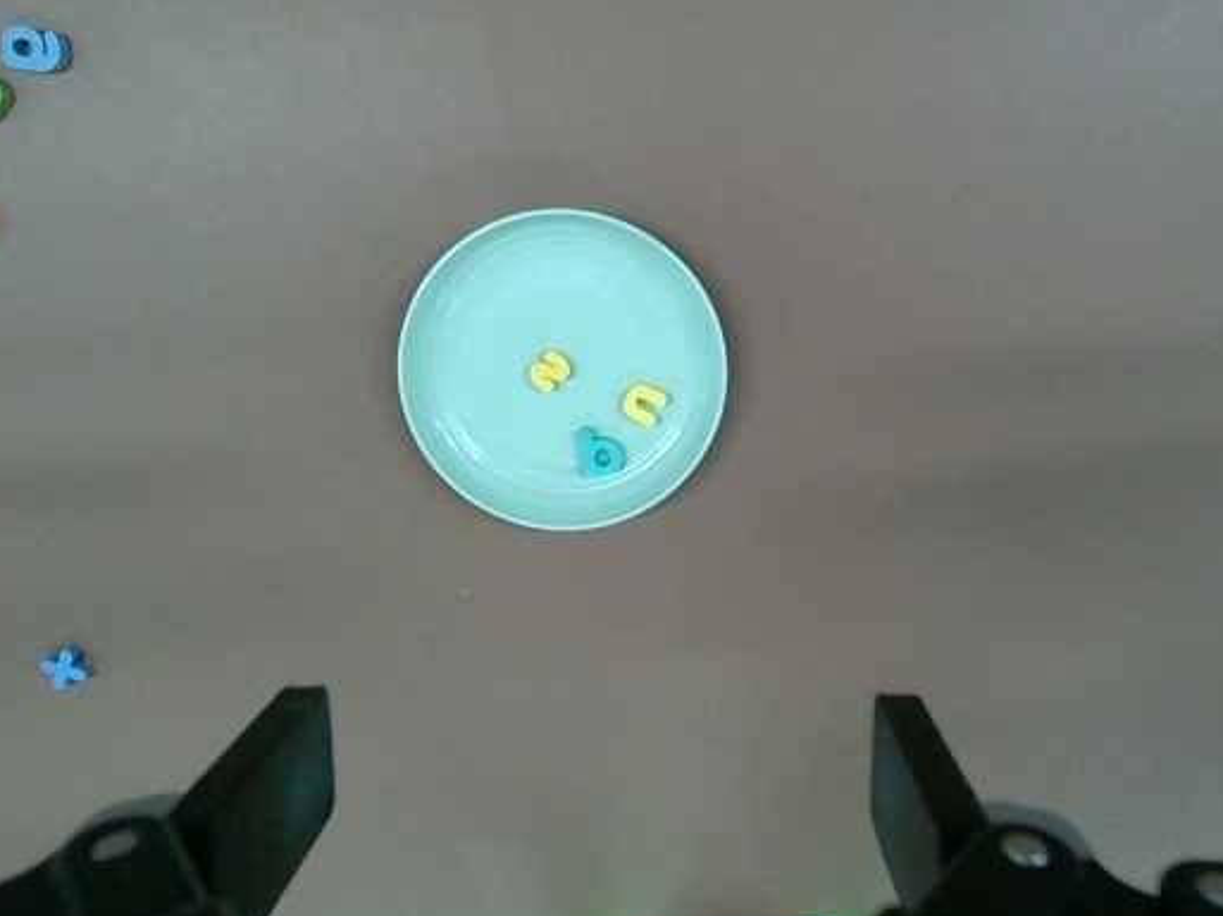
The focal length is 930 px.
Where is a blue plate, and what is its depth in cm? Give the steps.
Location: (539, 435)
Opposite edges: (399, 369), (725, 369)
Size in the image = 725 - 399 = 326 px
Physical size: about 19.8 cm
Distance from the camera = focal length * physical size / size in the image = 930 * 19.8 / 326 = 56.5 cm
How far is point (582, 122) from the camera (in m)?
0.553
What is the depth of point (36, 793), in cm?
64.6
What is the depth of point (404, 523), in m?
0.606
